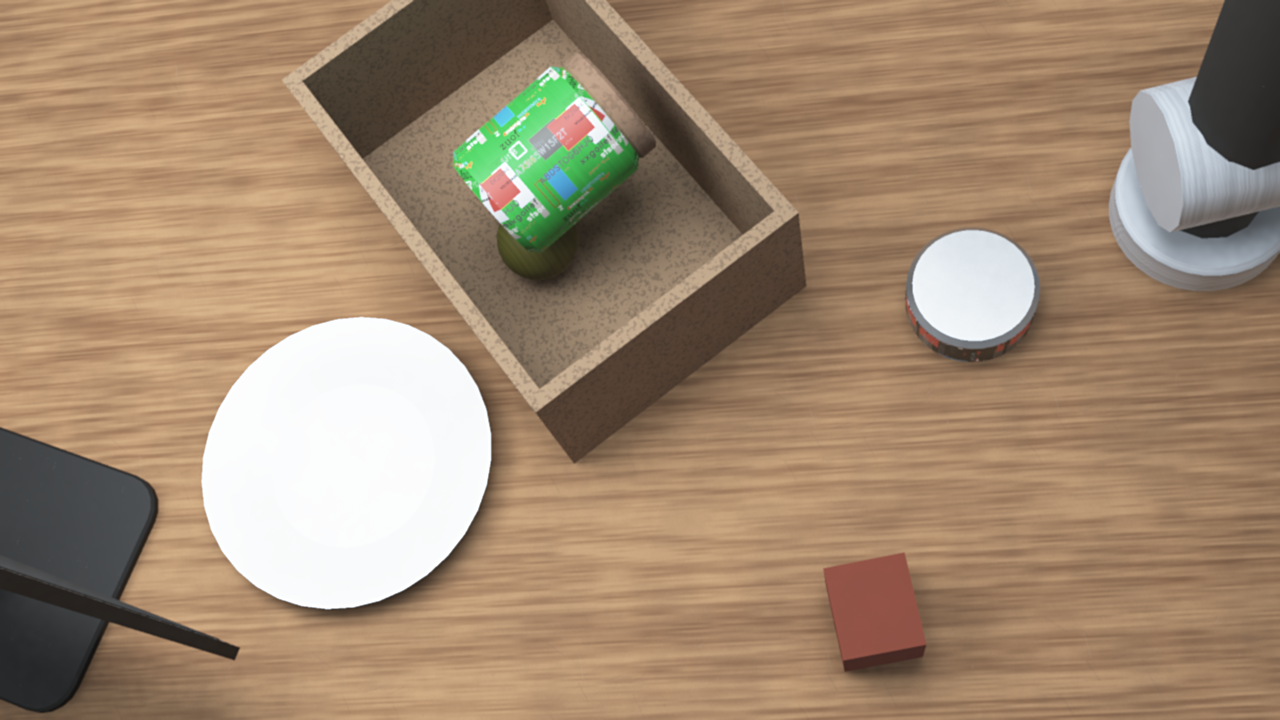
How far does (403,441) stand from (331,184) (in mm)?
214

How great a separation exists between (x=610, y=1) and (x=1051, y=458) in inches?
18.44

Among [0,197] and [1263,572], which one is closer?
[1263,572]

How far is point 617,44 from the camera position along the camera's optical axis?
3.089 ft

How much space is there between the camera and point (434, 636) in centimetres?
93.8

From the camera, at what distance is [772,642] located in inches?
35.58

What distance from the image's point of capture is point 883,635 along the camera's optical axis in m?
0.840

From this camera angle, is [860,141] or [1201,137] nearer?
[1201,137]

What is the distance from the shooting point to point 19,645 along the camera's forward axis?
969 mm

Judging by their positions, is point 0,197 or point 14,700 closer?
point 14,700

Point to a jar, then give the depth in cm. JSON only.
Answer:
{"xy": [554, 152], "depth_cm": 87.6}

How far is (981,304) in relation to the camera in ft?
3.015

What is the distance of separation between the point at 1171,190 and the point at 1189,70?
18.7 centimetres

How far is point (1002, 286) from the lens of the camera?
0.921m

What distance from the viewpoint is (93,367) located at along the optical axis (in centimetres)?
104.1

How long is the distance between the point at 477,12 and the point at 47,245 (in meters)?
0.376

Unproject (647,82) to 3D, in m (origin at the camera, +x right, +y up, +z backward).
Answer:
(0.005, 0.183, -0.939)

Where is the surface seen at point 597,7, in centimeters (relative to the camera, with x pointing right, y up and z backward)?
(-2.8, 23.1, -93.5)

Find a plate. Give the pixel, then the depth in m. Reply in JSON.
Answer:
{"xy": [346, 463], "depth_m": 0.982}
